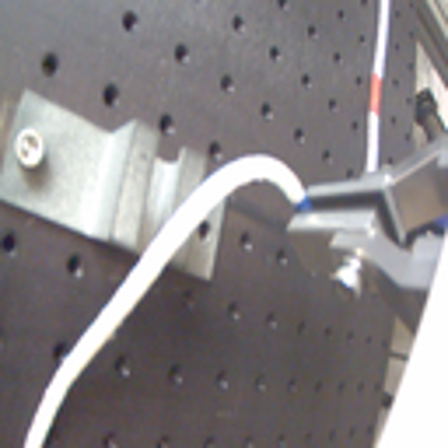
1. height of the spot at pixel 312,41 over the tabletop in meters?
around 0.000 m
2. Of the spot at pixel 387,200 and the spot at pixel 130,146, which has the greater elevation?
the spot at pixel 387,200
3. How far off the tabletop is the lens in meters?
around 0.129 m
